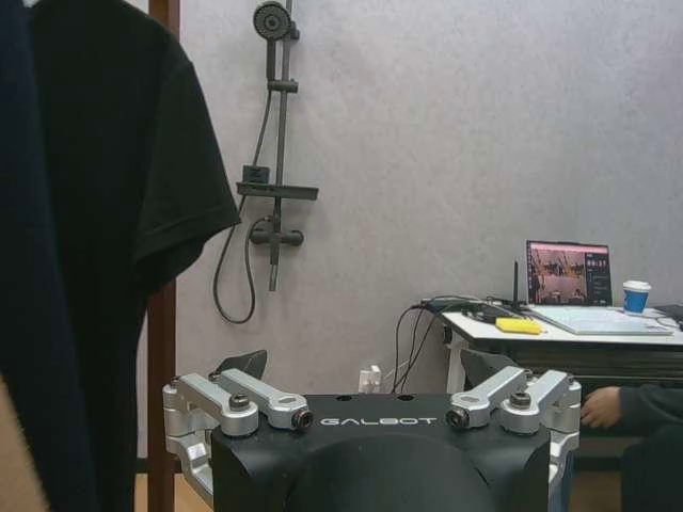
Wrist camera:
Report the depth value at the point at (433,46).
Approximately 1548 mm
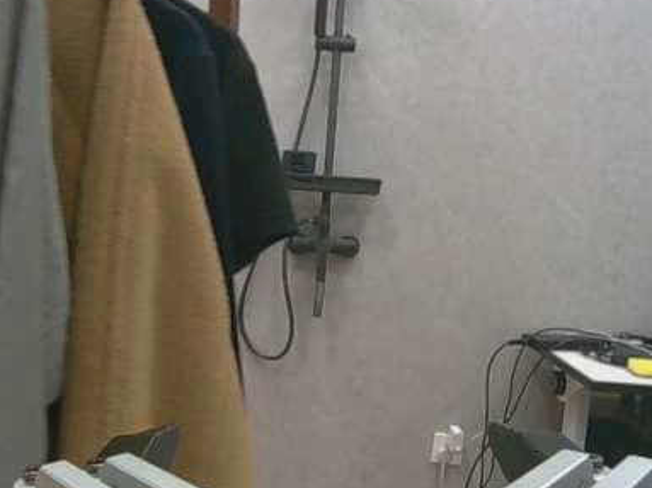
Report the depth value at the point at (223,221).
Approximately 519 mm
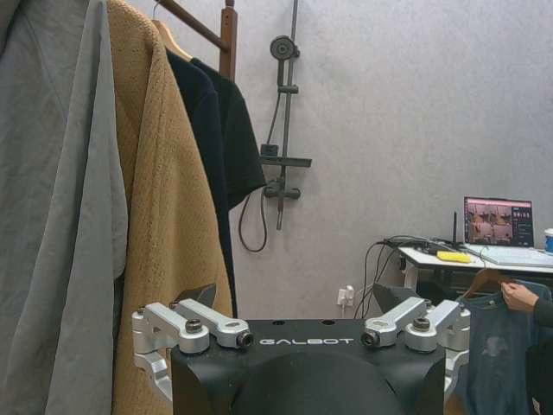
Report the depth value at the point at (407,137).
Approximately 1785 mm
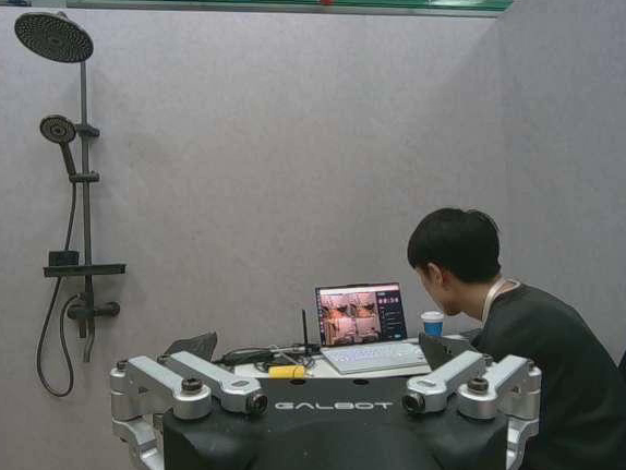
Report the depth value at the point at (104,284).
Approximately 1692 mm
